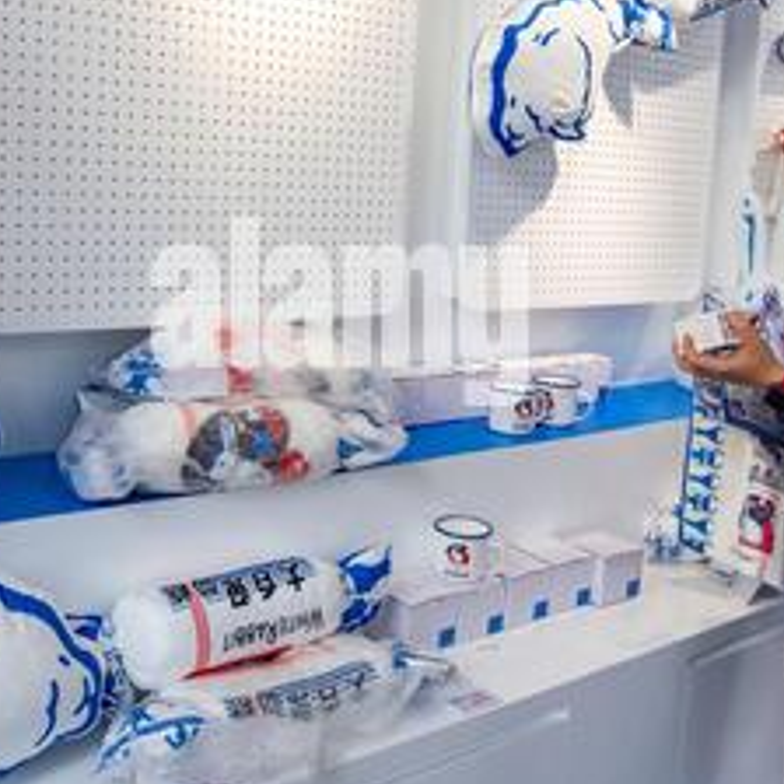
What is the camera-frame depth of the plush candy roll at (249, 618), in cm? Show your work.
Opposite edges: (113, 649), (391, 567)
Physical size parallel to the image plane ≈ 39.8 cm
Size in pixels = sqrt((391 - 113)^2 + (649 - 567)^2) = 290 px
Focal length ≈ 1040 px
Depth = focal length * physical size / size in pixels = 1040 * 39.8 / 290 = 142.7 cm
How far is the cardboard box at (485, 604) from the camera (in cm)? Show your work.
Opposite edges: (483, 576), (483, 636)
Physical size parallel to the image plane ≈ 10.1 cm
Size in pixels = 636 - 576 = 60 px
Depth = focal length * physical size / size in pixels = 1040 * 10.1 / 60 = 175.1 cm
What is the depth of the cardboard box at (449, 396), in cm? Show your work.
Opposite edges: (394, 401), (487, 393)
Physical size parallel to the image plane ≈ 18.0 cm
Size in pixels = sqrt((487 - 394)^2 + (401 - 393)^2) = 93 px
Depth = focal length * physical size / size in pixels = 1040 * 18.0 / 93 = 201.3 cm
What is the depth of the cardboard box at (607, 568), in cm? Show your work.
Opposite edges: (564, 543), (639, 544)
Physical size parallel to the image plane ≈ 14.0 cm
Size in pixels = sqrt((639 - 564)^2 + (544 - 543)^2) = 75 px
Depth = focal length * physical size / size in pixels = 1040 * 14.0 / 75 = 194.1 cm
